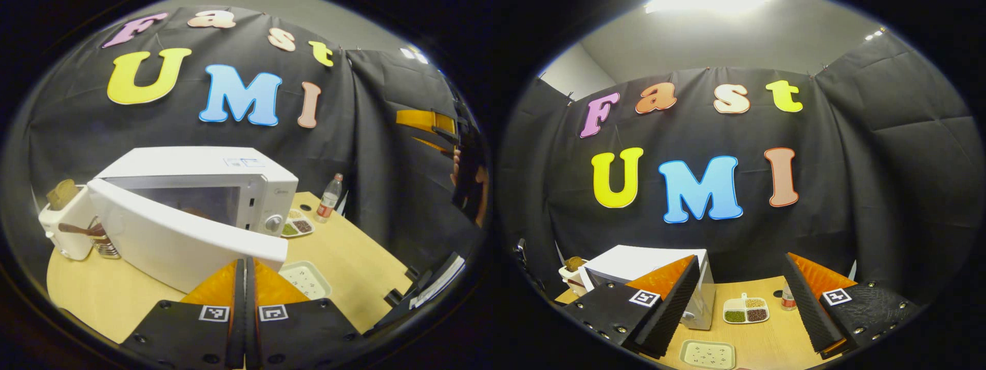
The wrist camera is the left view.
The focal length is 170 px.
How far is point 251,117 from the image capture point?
70.3cm

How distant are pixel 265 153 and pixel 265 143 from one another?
0.187ft

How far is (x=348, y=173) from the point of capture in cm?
104.1

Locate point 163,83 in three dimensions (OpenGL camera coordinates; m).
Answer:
(-0.330, 0.469, -0.482)

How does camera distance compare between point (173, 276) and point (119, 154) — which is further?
point (119, 154)

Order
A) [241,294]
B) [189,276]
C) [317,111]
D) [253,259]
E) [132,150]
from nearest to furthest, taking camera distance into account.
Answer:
1. [241,294]
2. [253,259]
3. [189,276]
4. [132,150]
5. [317,111]

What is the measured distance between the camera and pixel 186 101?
1.872 ft

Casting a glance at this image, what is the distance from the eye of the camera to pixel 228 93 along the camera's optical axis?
0.61 m

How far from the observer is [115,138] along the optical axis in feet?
1.55

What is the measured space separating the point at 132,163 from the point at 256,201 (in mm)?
312

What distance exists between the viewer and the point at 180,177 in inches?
11.42

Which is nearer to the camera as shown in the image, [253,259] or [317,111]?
[253,259]

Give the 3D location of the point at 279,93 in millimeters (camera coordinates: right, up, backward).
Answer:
(167, 517, -687)

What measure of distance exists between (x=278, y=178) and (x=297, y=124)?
2.005ft

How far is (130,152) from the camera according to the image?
41.9cm

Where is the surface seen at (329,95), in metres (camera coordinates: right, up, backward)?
(0.497, 0.614, -0.765)

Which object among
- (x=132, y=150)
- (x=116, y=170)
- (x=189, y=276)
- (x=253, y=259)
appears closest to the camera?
(x=253, y=259)

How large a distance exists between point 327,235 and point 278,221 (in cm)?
32.5

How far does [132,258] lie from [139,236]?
0.15m

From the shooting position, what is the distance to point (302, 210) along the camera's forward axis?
716 millimetres

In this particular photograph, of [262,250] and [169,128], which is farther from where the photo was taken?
[169,128]

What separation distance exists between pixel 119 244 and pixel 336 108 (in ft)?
4.00

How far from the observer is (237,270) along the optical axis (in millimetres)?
115
